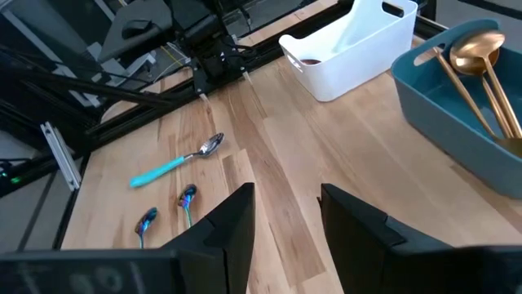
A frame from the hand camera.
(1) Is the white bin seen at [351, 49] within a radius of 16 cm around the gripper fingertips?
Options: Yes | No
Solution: No
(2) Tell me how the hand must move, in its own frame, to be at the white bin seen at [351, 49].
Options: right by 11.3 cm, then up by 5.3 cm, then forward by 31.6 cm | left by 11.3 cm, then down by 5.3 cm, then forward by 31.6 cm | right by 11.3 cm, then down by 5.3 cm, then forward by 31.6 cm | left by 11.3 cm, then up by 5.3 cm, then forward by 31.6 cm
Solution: right by 11.3 cm, then up by 5.3 cm, then forward by 31.6 cm
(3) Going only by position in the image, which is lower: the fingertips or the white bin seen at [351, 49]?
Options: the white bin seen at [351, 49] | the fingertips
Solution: the fingertips
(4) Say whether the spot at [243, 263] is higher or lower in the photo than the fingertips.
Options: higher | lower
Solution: lower
